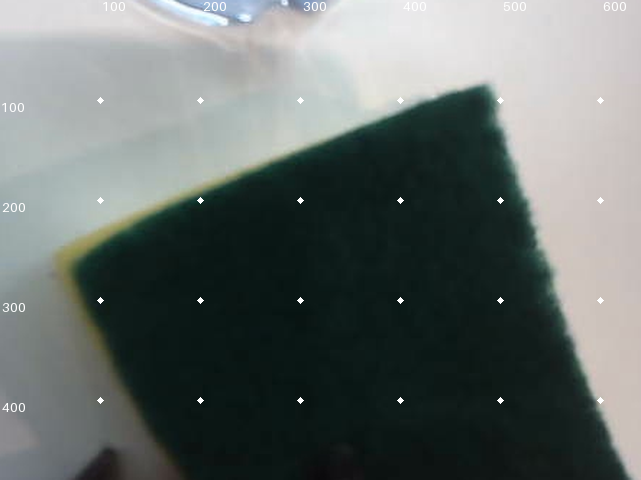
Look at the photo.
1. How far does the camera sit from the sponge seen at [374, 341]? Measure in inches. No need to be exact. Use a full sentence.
Seen from the camera, the sponge seen at [374, 341] lies at a depth of 5 inches.
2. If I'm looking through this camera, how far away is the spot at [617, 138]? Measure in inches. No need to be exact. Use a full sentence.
The spot at [617, 138] sits 6 inches from the camera.
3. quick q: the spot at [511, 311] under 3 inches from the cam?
No.
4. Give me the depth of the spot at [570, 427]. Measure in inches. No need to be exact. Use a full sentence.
Along the camera's viewing axis, the spot at [570, 427] is 5 inches out.
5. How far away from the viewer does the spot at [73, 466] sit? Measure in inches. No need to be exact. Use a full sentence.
The camera's distance to the spot at [73, 466] comes out to 4 inches.
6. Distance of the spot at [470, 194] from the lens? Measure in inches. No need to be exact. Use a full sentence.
The range from the camera to the spot at [470, 194] is 5 inches.
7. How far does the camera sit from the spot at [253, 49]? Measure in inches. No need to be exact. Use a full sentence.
The spot at [253, 49] is at a depth of 5 inches.
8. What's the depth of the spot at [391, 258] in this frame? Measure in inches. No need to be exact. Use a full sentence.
The spot at [391, 258] sits 5 inches from the camera.
